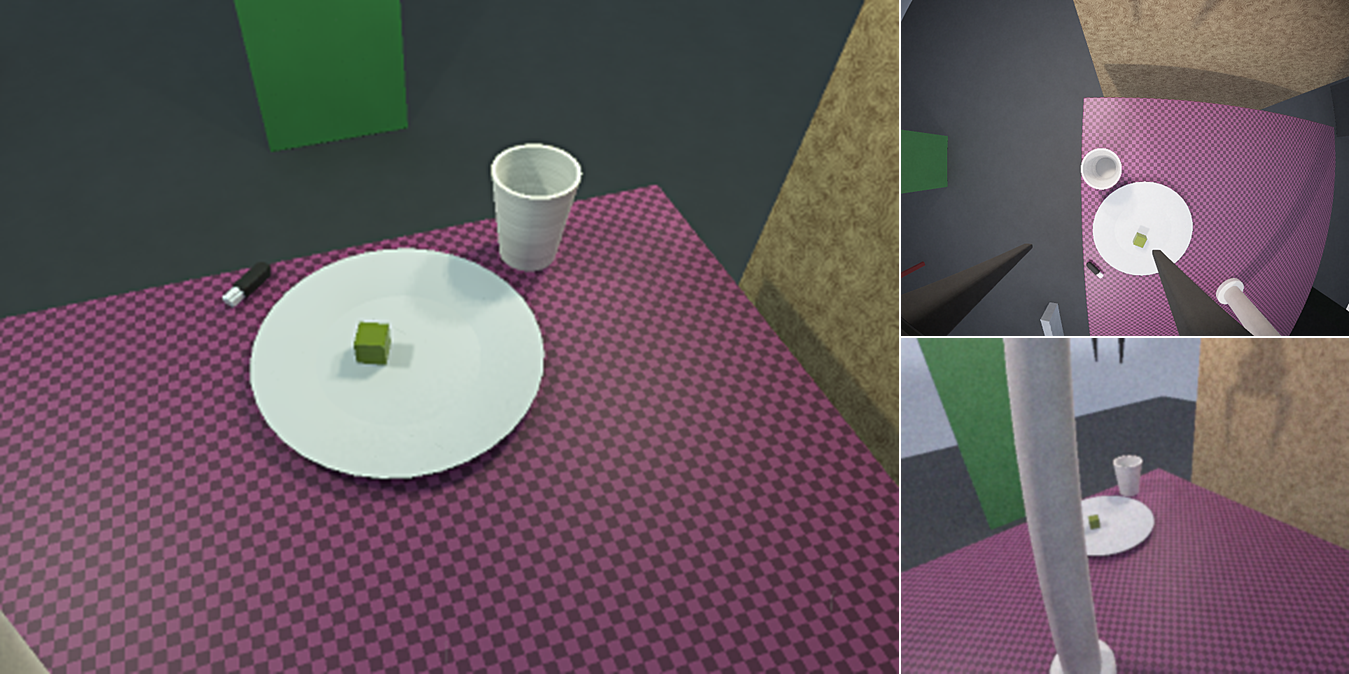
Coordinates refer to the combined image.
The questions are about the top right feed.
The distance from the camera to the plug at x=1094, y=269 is 472 mm.
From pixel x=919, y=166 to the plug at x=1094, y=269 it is 1757 mm.
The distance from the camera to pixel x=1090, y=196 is 481 mm.
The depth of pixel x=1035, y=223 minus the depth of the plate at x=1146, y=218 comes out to 959 mm.
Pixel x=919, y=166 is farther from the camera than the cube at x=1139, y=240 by 603 mm.
